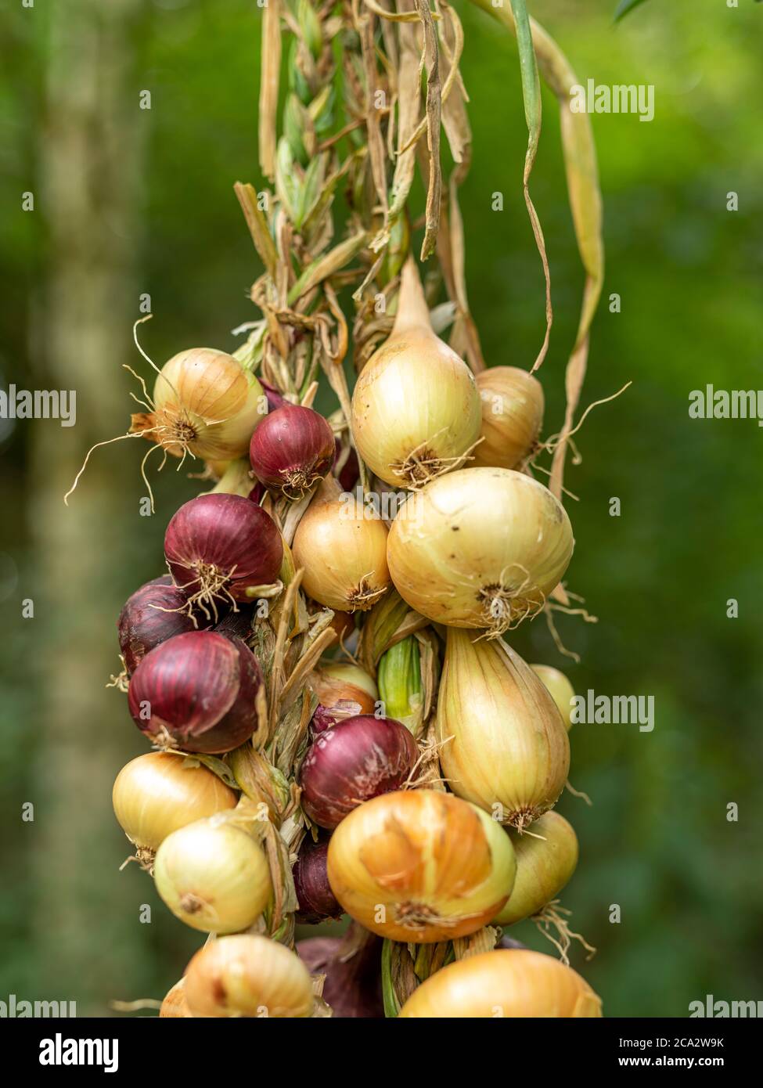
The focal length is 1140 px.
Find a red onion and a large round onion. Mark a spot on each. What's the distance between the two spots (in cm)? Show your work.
Red onion: at (196, 692), depth ≈ 51.7 cm
Large round onion: at (503, 988), depth ≈ 48.0 cm
Gap in the image plane ≈ 18.1 cm
Depth gap = 51.7 - 48.0 = 3.7 cm
Straight-line distance = √(gap in the image plane² + depth gap²) = √(18.1² + 3.7²) = 18.5 cm
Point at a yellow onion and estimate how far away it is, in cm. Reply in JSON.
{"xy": [415, 398], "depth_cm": 56.7}
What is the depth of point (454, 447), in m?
0.576
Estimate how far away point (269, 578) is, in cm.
56.2
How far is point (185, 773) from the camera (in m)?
0.548
